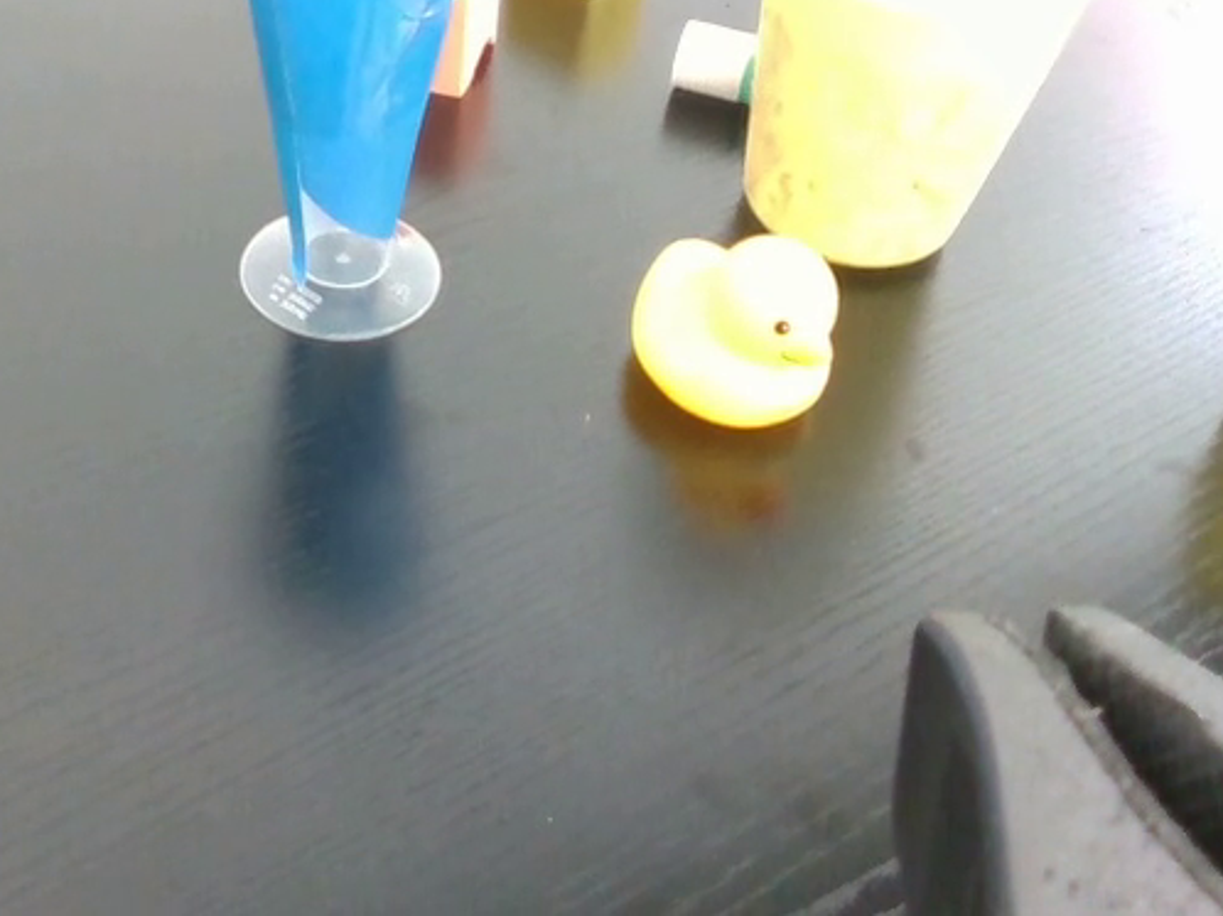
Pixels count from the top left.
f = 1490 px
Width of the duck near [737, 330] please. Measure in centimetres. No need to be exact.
About 5 centimetres.

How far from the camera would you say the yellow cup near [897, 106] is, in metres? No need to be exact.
About 0.38 metres.

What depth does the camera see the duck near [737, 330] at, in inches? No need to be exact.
About 14 inches.

